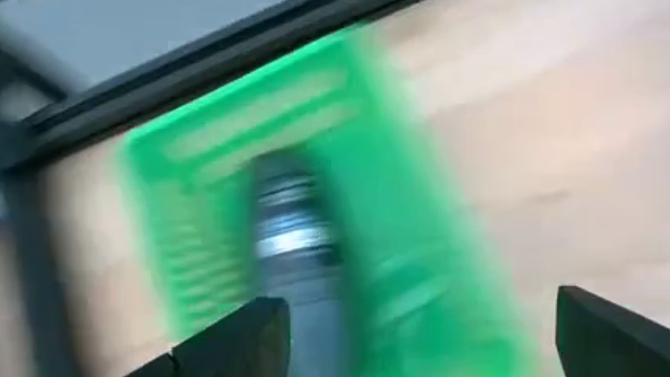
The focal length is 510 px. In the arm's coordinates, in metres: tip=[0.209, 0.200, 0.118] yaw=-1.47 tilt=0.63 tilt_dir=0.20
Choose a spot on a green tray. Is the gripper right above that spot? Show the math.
Green tray: at (182, 226)
Going straight down, the gripper lands at: (416, 332)
Gap right in the picture ≈ -0.103 m
Gap up in the picture ≈ 0.047 m
Picture right, in the arm's axes = (cos(yaw), sin(yaw)) = (cos(-1.47), sin(-1.47)) = (0.101, -0.995)
Picture up, in the arm's axes = (-sin(yaw), cos(yaw)) = (0.995, 0.101)
Move = gap right × picture right + gap up × picture up = -0.103 × (0.101, -0.995) + 0.047 × (0.995, 0.101) = (0.036, 0.107) m
New position = tip + move = (0.209, 0.200) + (0.036, 0.107) = (0.245, 0.307) m
Length of the move = √(0.036² + 0.107²) = 0.113 m
Lined up (within 0.02 m)? 0.113 ≥ 0.02, so no
